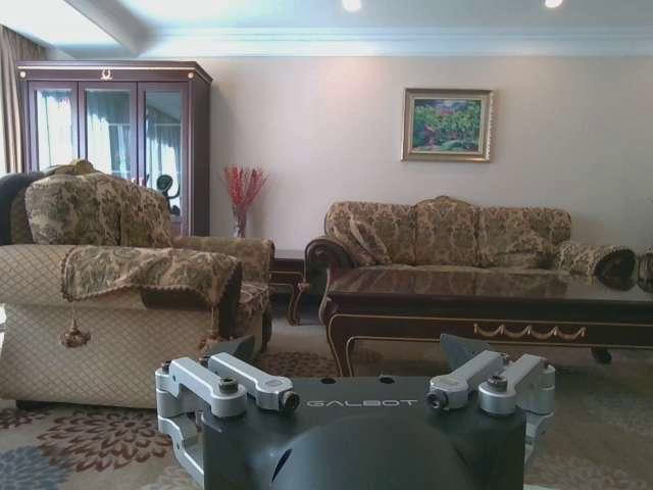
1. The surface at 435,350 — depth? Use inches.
Approximately 99.8in
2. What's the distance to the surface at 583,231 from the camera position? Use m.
Approximately 3.618m
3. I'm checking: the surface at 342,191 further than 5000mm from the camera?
No
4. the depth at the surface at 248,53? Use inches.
Approximately 145.9in
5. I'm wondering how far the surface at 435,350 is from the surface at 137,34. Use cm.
Approximately 379.7cm
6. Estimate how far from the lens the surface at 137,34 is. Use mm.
Approximately 3718mm
